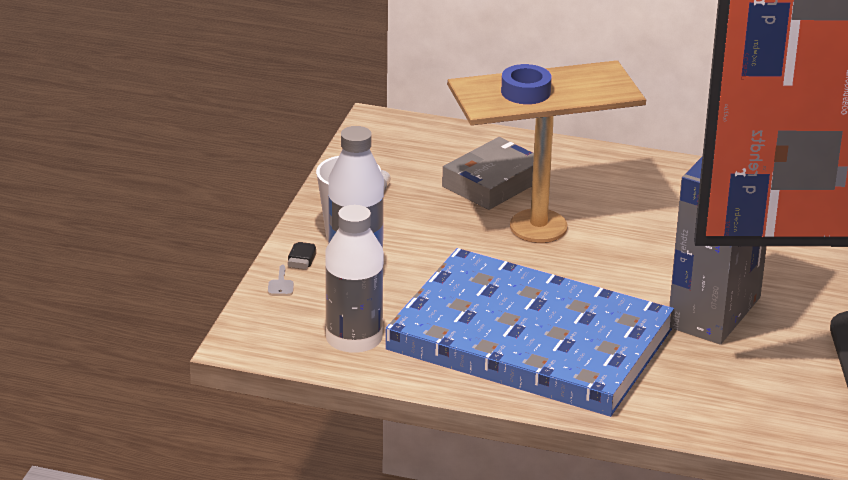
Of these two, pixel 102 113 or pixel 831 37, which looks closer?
pixel 831 37

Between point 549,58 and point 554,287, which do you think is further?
point 549,58

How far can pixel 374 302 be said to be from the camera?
210.9 cm

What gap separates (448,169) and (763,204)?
1.498 feet

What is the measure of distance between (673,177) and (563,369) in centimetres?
42.2

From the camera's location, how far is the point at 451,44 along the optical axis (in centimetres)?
266.9

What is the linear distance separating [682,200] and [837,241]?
0.498 feet

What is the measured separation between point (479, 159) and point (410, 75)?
1.131 ft

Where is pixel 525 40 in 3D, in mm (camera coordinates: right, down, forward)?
(121, -237, 2639)

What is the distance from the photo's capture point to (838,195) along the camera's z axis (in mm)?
2015

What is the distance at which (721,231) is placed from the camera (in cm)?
203.3

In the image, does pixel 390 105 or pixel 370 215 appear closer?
pixel 370 215

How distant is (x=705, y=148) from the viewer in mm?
1986

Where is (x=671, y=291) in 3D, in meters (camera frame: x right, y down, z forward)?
(0.240, 0.050, 2.153)

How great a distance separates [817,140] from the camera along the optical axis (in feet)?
6.507

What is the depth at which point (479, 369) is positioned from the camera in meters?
2.095

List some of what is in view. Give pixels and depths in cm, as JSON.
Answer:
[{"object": "key", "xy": [281, 285], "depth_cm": 222.1}, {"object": "plug", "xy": [301, 255], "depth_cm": 225.2}]

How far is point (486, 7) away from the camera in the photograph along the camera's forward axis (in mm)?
2630
